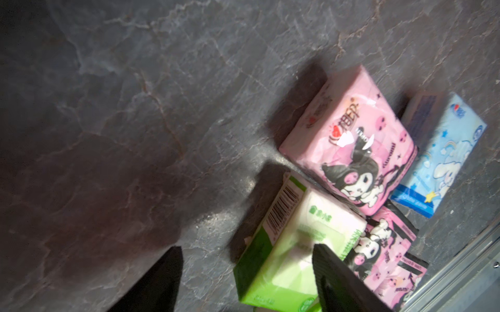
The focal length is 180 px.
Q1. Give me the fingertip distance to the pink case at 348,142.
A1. 7.6 centimeters

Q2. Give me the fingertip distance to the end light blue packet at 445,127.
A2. 14.2 centimeters

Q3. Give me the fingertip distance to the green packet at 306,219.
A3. 3.6 centimeters

